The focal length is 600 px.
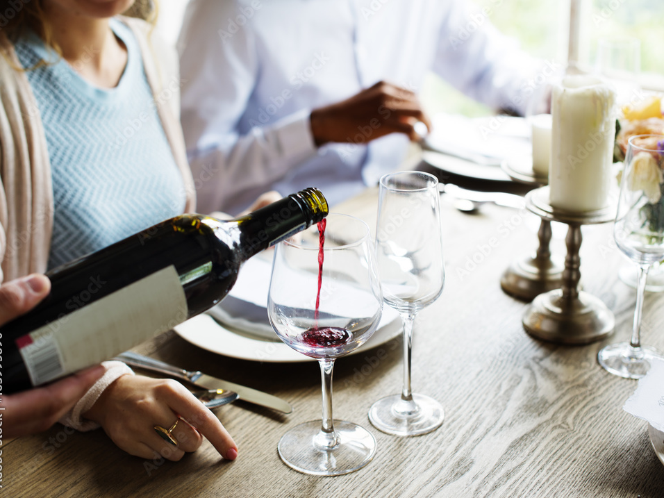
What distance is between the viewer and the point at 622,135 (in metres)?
0.87

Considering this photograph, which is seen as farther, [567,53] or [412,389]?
[567,53]

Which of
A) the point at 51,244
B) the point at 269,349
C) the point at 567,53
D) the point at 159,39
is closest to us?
the point at 269,349

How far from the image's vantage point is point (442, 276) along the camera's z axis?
642 millimetres

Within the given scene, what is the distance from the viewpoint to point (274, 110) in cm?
179

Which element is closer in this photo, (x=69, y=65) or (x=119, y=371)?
(x=119, y=371)

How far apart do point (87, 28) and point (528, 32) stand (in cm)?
349

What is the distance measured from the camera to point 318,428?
659 millimetres

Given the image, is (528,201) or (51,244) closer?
(528,201)

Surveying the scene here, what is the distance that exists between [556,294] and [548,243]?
120 mm

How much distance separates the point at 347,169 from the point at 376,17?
481 millimetres

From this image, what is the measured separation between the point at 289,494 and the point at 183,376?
0.23 meters

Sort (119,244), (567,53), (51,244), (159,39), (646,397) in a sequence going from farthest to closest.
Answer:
1. (567,53)
2. (159,39)
3. (51,244)
4. (646,397)
5. (119,244)

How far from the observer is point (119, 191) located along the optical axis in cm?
118

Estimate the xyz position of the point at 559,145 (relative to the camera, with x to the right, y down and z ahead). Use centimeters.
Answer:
(30, -13, 79)

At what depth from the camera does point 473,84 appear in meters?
2.12

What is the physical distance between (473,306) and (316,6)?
118 cm

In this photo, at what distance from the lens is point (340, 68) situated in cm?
186

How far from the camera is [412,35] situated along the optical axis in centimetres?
198

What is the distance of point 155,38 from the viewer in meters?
1.40

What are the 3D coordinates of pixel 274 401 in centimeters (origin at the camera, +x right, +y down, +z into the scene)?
(-7, 17, 69)

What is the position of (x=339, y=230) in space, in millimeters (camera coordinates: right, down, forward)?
(8, -19, 631)

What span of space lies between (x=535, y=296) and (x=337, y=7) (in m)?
1.19
